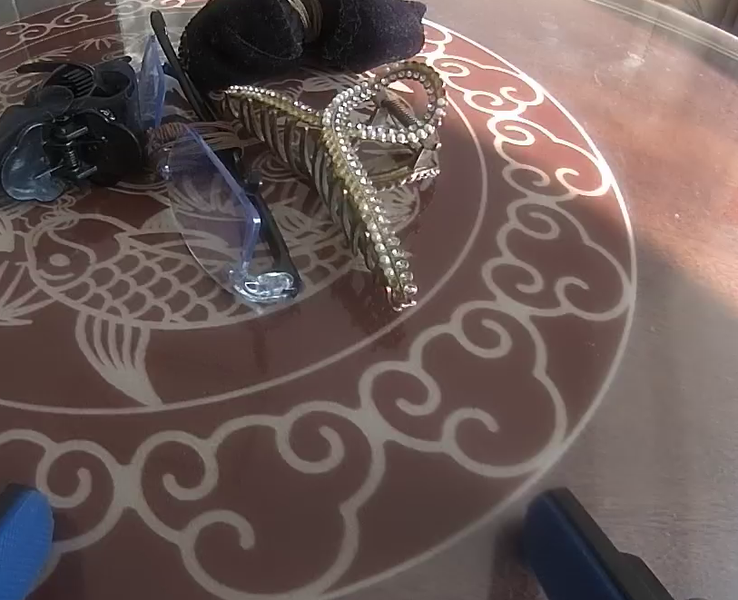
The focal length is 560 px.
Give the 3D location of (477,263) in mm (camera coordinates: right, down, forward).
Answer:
(32, -11, 163)

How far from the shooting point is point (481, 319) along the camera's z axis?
15.0cm

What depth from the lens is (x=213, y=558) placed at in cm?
10.2

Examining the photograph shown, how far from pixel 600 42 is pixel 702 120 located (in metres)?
0.084

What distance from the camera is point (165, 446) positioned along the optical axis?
0.380 ft

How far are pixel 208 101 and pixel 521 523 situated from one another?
0.578ft

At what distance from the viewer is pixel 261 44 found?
0.187 metres

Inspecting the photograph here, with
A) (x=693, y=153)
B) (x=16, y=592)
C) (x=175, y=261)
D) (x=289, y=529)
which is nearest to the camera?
(x=16, y=592)

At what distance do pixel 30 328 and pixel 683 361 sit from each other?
0.188 metres

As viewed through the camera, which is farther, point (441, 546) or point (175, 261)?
point (175, 261)

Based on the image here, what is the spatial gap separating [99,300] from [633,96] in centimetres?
26.8

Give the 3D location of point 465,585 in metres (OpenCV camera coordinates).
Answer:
(0.022, 0.059, 0.105)

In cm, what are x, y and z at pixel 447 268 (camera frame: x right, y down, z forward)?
(2.3, -0.9, 16.0)

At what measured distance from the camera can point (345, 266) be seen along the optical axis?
0.512 feet

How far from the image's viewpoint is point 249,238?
152 mm

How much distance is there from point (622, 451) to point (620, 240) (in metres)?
0.081

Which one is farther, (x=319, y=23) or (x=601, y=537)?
(x=319, y=23)

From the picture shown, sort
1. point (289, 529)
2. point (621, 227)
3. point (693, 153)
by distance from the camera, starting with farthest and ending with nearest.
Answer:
point (693, 153), point (621, 227), point (289, 529)

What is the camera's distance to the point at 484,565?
0.108 metres

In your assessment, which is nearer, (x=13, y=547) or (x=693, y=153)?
(x=13, y=547)

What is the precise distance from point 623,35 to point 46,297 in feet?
1.208

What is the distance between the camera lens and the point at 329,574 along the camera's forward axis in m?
0.103

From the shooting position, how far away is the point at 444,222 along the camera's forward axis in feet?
0.566
